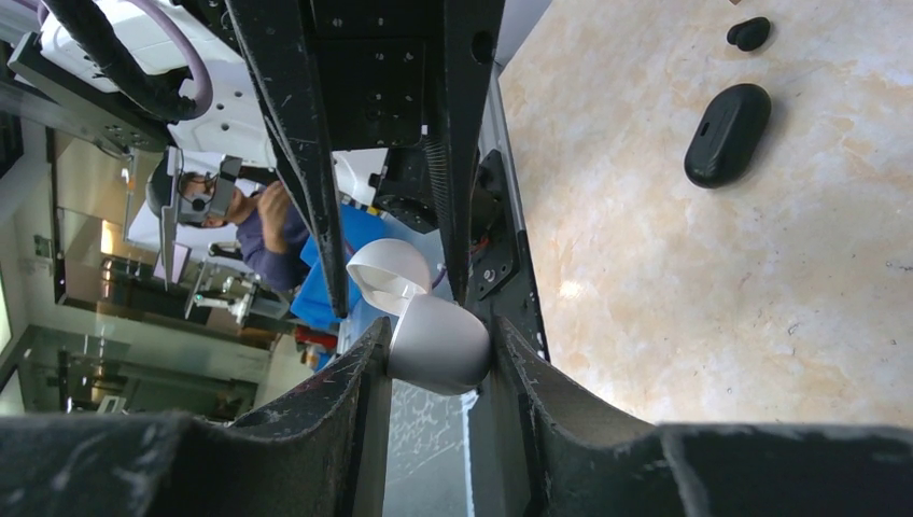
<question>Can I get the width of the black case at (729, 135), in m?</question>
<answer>0.037m</answer>
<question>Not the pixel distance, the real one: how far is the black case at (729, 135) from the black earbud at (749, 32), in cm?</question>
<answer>8.2cm</answer>
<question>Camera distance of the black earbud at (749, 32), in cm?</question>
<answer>30.3cm</answer>
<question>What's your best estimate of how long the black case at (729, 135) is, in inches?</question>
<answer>2.6in</answer>
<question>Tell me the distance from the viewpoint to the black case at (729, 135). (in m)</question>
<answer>0.280m</answer>
